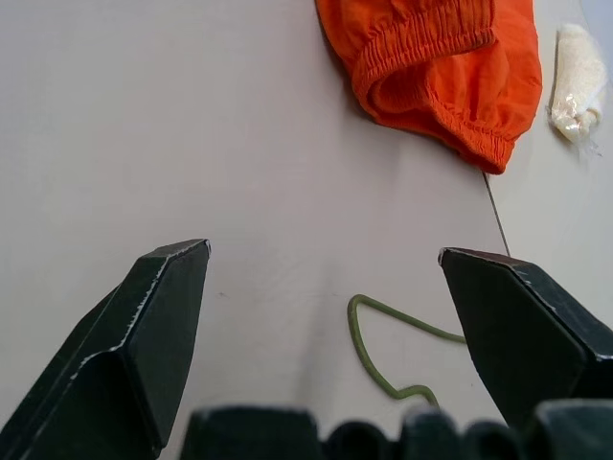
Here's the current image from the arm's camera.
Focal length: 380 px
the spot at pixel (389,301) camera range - 8 inches.
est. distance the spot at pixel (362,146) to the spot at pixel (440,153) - 3 inches.
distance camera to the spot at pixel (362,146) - 10 inches.
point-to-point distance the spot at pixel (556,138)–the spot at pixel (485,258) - 16 inches.
